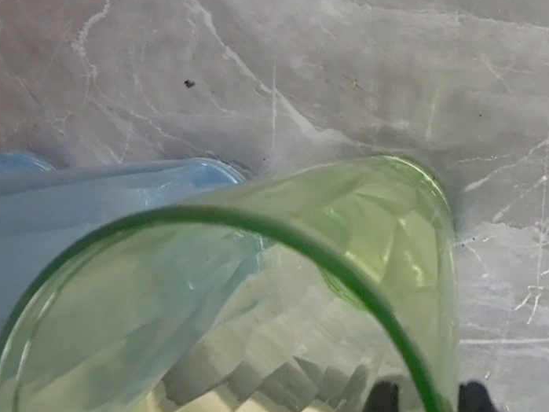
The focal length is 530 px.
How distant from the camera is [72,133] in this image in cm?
27.5

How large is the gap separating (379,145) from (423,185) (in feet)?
0.08

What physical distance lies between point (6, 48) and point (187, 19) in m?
0.09

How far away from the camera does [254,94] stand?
238mm

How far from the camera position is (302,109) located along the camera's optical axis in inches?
9.08

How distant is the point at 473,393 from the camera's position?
93mm

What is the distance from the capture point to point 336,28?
8.56 inches

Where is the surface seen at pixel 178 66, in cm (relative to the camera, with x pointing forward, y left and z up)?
(24.9, 4.0, 5.8)

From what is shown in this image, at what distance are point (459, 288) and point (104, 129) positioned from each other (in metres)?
0.17

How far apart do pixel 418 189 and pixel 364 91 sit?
0.146 feet

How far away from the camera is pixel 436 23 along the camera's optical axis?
200 mm

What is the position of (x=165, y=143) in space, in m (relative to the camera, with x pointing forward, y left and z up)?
(0.259, 0.045, 0.028)

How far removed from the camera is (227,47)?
23.8 centimetres

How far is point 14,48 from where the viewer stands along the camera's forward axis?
0.28 meters

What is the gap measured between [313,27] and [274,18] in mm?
18

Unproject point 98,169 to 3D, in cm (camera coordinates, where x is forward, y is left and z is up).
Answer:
(25.5, 7.0, 1.7)

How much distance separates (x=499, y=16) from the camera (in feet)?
0.62
